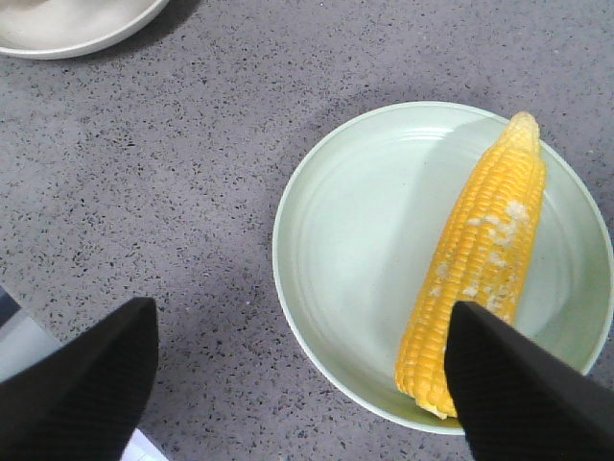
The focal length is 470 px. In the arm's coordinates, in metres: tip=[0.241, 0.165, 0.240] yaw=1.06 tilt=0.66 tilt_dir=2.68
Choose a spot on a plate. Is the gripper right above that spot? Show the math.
Plate: at (369, 197)
Going straight down, the gripper lands at: (309, 346)
Offset right in the picture ≈ 0.037 m
Offset up in the picture ≈ 0.093 m
Picture right, in the arm's axes = (cos(yaw), sin(yaw)) = (cos(1.06), sin(1.06)) = (0.489, 0.872)
Picture up, in the arm's axes = (-sin(yaw), cos(yaw)) = (-0.872, 0.489)
Move = offset right × picture right + offset up × picture up = 0.037 × (0.489, 0.872) + 0.093 × (-0.872, 0.489) = (-0.063, 0.078) m
Target = tip + move = (0.241, 0.165) + (-0.063, 0.078) = (0.178, 0.243) m
Distance to move = √((-0.063)² + 0.078²) = 0.100 m
Lined up (within 0.02 m)? 0.100 ≥ 0.02, so no
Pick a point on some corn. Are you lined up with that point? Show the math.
Corn: at (481, 261)
Going straight down, the gripper lands at: (309, 346)
Offset right in the picture ≈ 0.082 m
Offset up in the picture ≈ 0.040 m
Picture right, in the arm's axes = (cos(yaw), sin(yaw)) = (cos(1.06), sin(1.06)) = (0.489, 0.872)
Picture up, in the arm's axes = (-sin(yaw), cos(yaw)) = (-0.872, 0.489)
Move = offset right × picture right + offset up × picture up = 0.082 × (0.489, 0.872) + 0.040 × (-0.872, 0.489) = (0.005, 0.091) m
Target = tip + move = (0.241, 0.165) + (0.005, 0.091) = (0.246, 0.256) m
Distance to move = √(0.005² + 0.091²) = 0.091 m
Lined up (within 0.02 m)? 0.091 ≥ 0.02, so no
